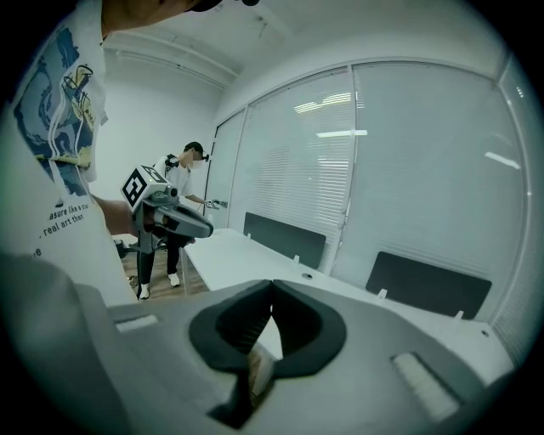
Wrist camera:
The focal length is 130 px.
1. Quick one: point (253, 197) or point (299, 180), which is farther out from the camera?
point (253, 197)
2. Quick one: point (314, 247) or point (257, 140), which is farther out from the camera?
point (257, 140)
3. Quick one: point (349, 195) or point (306, 223), which is farther out from the camera?
point (306, 223)
4. Range to point (376, 166), in m?
Approximately 0.565 m.
5. How far apart, point to point, are point (349, 195) and point (314, 247), in m?
Roughly 0.374 m in a straight line.
